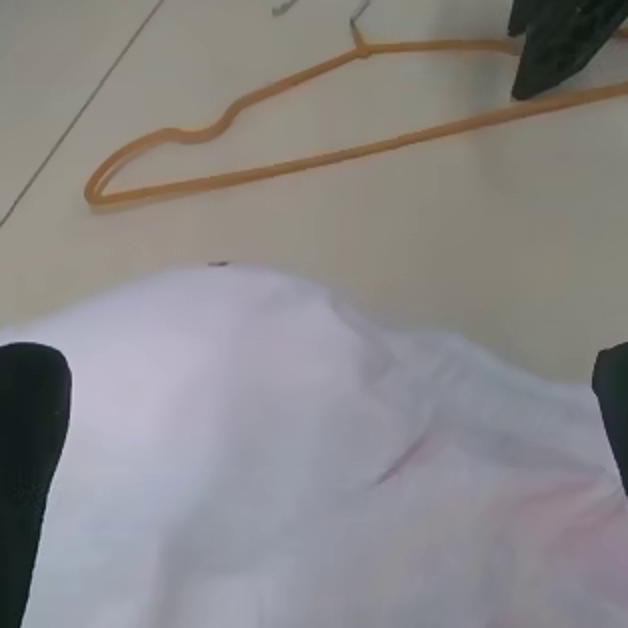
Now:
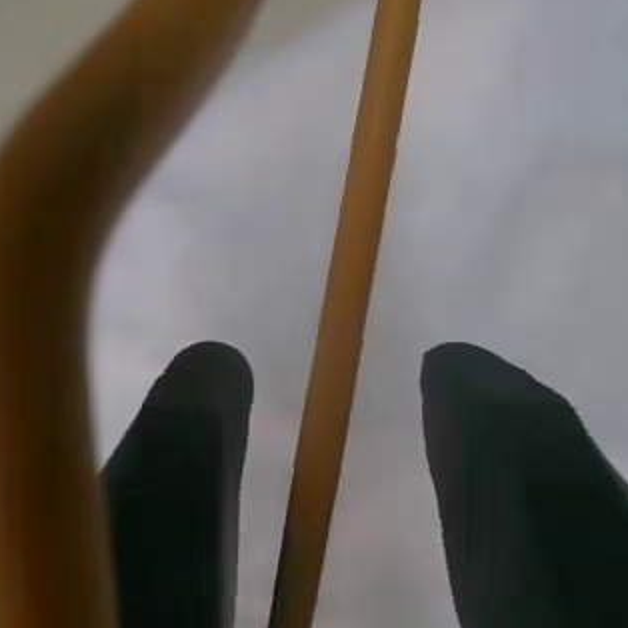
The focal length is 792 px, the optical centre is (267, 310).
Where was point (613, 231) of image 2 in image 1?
[149, 627]
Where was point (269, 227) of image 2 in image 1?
out of view
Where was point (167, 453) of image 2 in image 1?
on the gripper
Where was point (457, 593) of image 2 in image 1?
on the gripper
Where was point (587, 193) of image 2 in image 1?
[154, 574]
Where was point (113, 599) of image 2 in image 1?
on the gripper
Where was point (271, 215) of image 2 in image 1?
out of view
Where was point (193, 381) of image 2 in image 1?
on the gripper
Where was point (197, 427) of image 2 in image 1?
on the gripper
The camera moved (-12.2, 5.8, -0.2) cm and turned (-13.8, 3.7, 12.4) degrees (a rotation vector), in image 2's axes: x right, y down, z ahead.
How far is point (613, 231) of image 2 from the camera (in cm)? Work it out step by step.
Match in image 1: (149, 627)
Lens distortion: small
Without the rotation = (149, 627) rotated by (13.8, -3.7, -12.4) degrees = (153, 446)
Shift in x = 153 - 613 = -460 px
Pixels from centre = 153 - 267 = -114 px
Depth = (focal length * move right - pixels from centre * move ahead) / shift = (792 * (-12.2) - (-114) * (-0.2)) / (-460) = (-9662.4 - 22.8) / (-460) = -9685.2 / (-460) = 21.1 cm
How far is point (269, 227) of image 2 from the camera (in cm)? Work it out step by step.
Match in image 1: out of view, so can't triangulate
Depth ≈ 25.7 cm
